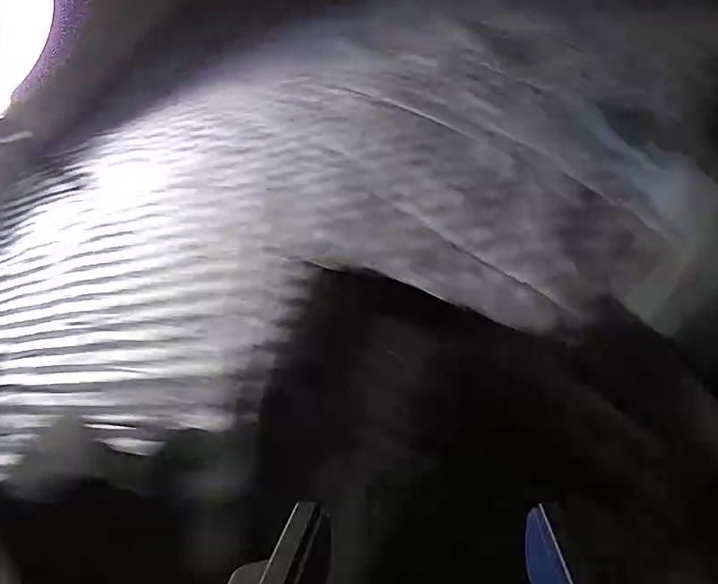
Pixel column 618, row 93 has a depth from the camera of 458 millimeters.
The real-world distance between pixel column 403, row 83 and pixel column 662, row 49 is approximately 291 millimeters.
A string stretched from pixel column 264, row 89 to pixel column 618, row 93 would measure 450 millimeters.
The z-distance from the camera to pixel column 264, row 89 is 707 millimeters.
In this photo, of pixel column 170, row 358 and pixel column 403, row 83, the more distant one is pixel column 403, row 83.
